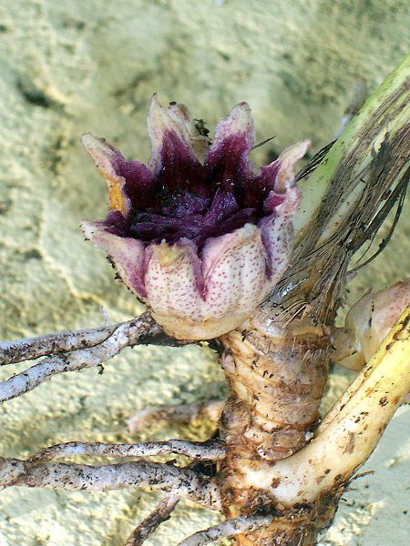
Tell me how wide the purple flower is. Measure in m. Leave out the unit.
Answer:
0.025
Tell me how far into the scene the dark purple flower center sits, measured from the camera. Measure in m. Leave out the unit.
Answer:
0.117
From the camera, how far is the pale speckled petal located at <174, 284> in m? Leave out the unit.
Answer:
0.105
